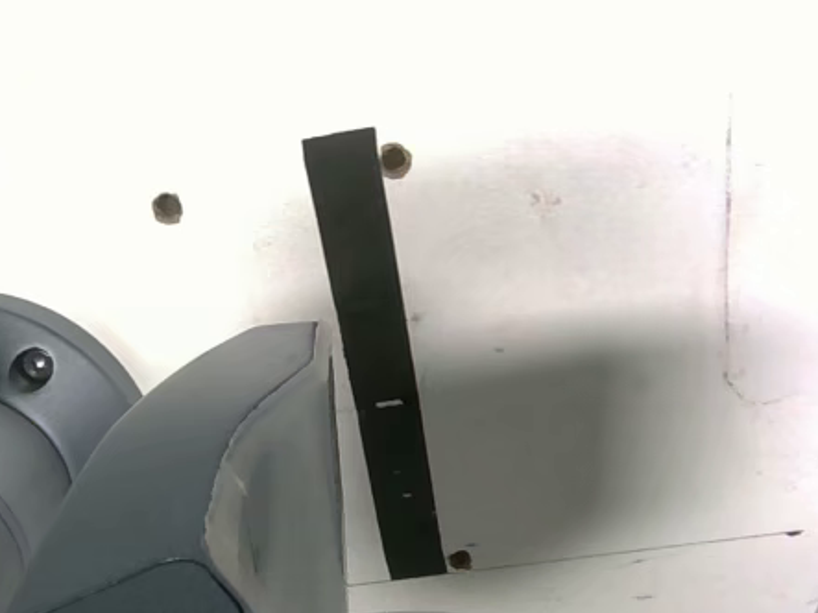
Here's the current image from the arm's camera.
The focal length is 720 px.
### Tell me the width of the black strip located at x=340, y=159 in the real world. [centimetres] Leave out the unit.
1.9

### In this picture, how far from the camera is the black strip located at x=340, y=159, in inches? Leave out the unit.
7.7

